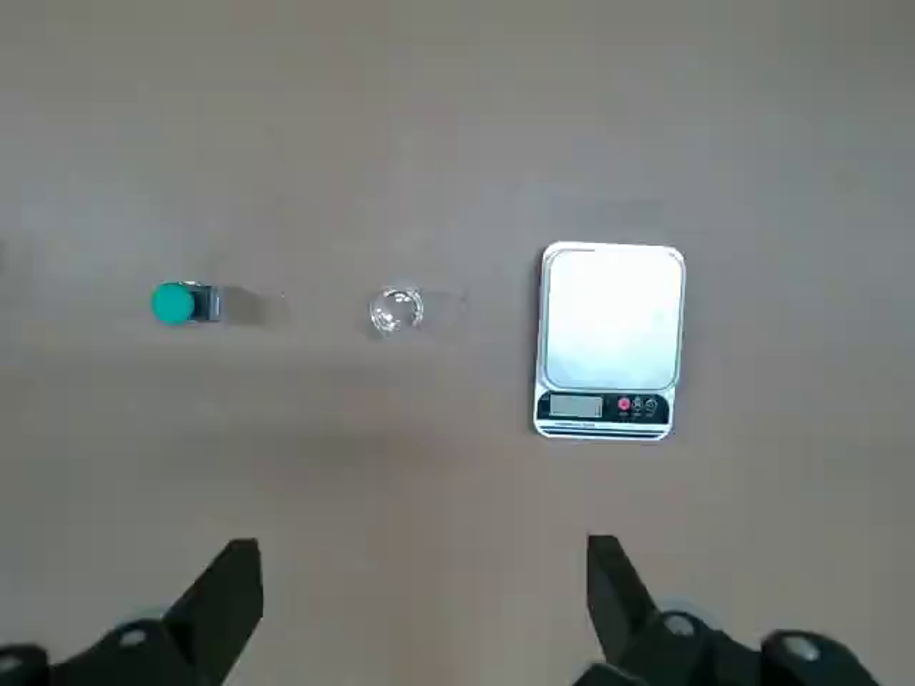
What's the approach-axis offset to the green button at pixel 173,300 from the fingertips? In cm, please. Number only.
36.0
What's the approach-axis offset to the scale at pixel 611,299 from the fingertips? In cm, please. Number only.
41.0
Say whether the scale at pixel 611,299 is left of the gripper. (Y/N)
N
Is the green button at pixel 173,300 leftwards compared to the claw? (Y/N)
Y
